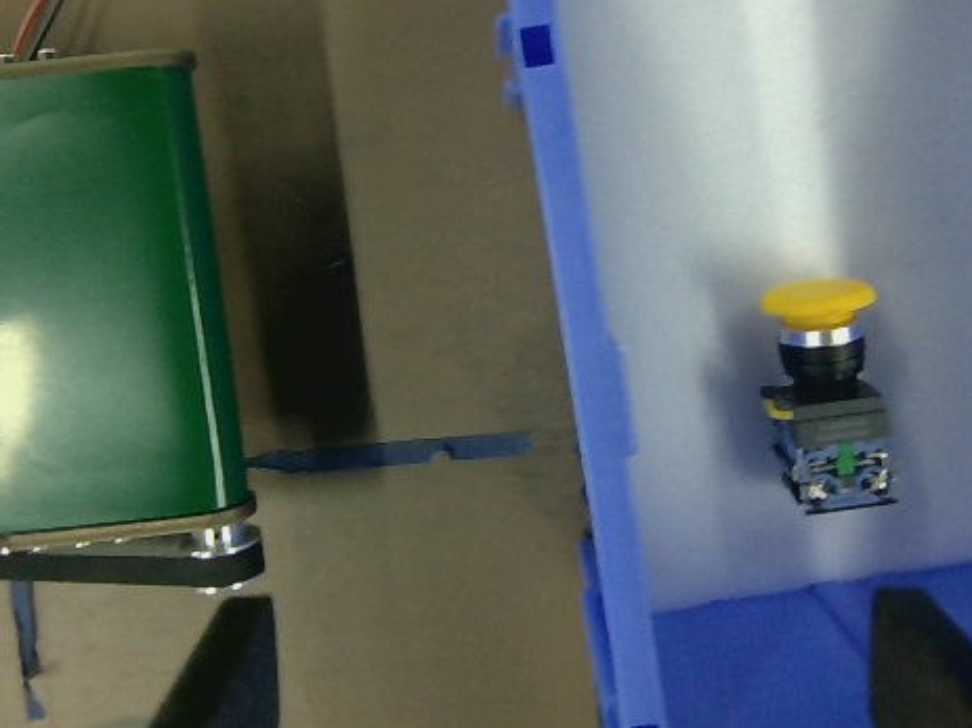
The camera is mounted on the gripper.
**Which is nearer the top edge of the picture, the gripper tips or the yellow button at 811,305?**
the yellow button at 811,305

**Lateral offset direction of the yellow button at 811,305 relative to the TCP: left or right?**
right

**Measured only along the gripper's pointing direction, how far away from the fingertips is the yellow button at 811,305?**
189 mm

